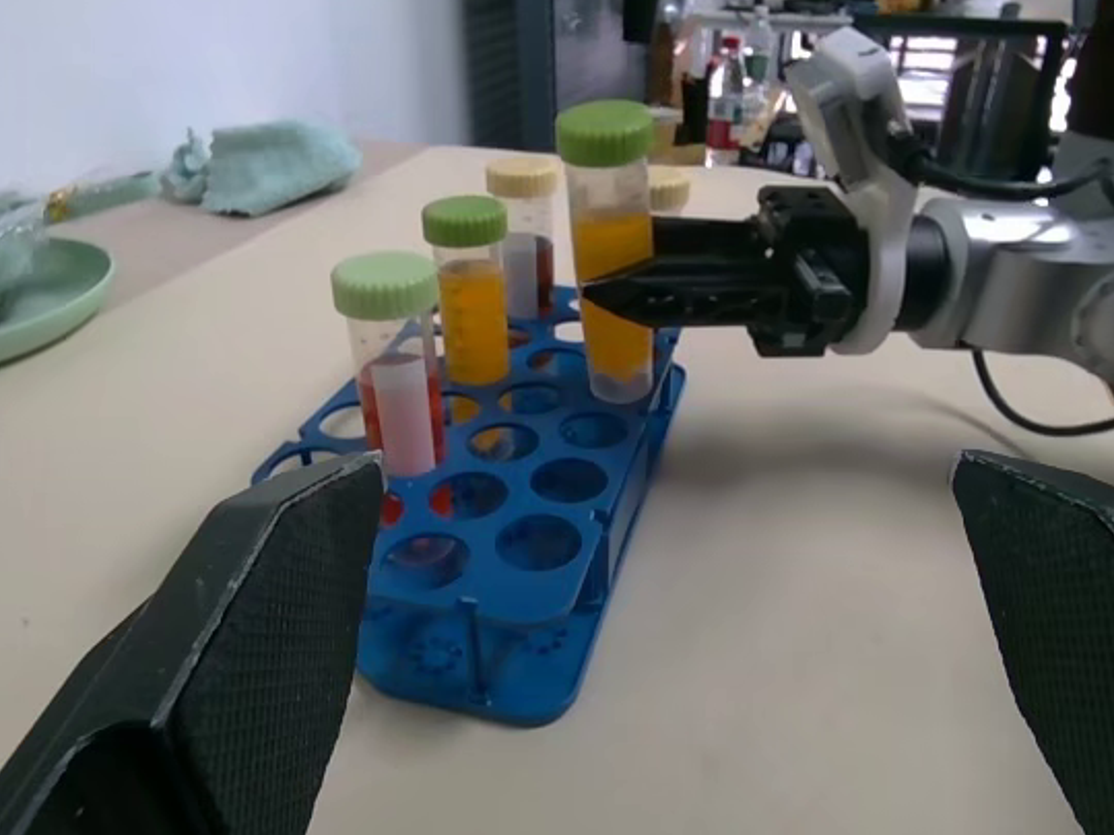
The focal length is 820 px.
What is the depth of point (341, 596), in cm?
8.7
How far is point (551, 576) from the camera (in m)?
0.246
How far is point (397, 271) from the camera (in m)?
0.264
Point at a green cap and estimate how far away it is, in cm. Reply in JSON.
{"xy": [605, 132], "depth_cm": 26.9}
